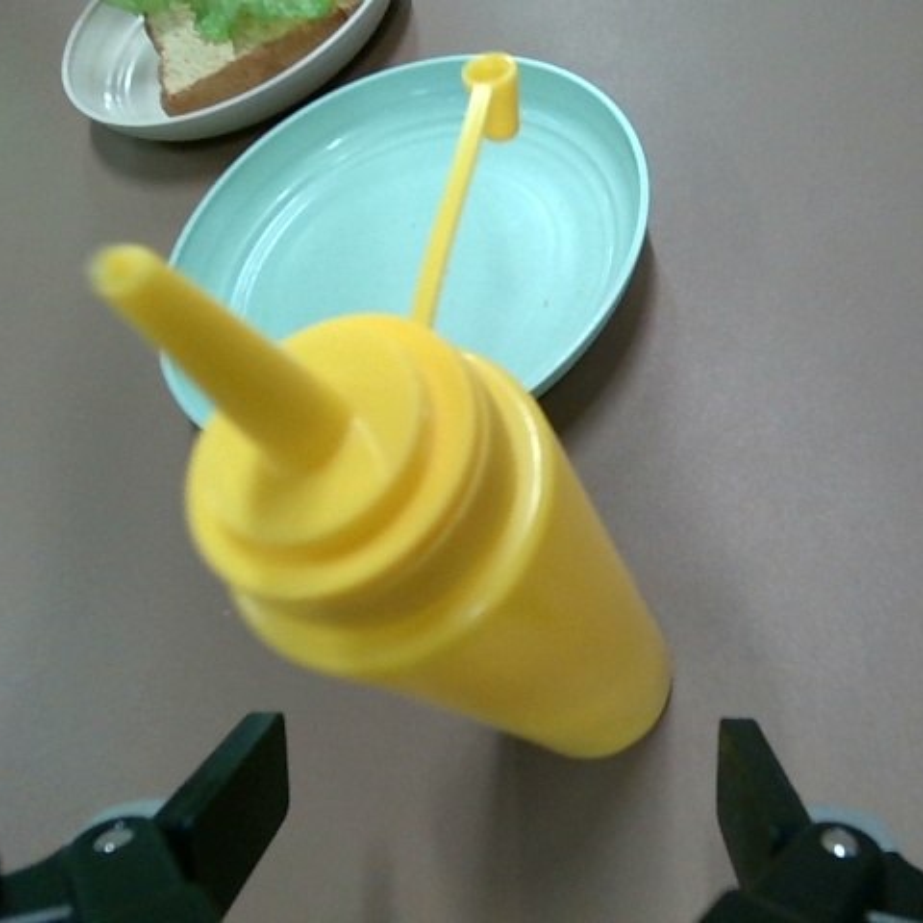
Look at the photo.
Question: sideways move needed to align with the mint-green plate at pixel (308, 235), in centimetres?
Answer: Left 9.6 cm.

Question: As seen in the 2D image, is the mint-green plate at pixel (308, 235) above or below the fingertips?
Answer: Above.

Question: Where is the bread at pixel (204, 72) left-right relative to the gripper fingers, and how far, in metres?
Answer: Left 0.168 m.

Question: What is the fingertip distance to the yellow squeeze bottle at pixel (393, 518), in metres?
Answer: 0.100 m.

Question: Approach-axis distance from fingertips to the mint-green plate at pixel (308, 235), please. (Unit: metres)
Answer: 0.176 m.

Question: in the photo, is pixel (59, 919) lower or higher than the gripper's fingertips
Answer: Lower.

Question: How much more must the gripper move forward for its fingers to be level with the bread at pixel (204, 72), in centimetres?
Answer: 24.3 cm.

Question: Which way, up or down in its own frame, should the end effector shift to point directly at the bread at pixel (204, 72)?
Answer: Up.

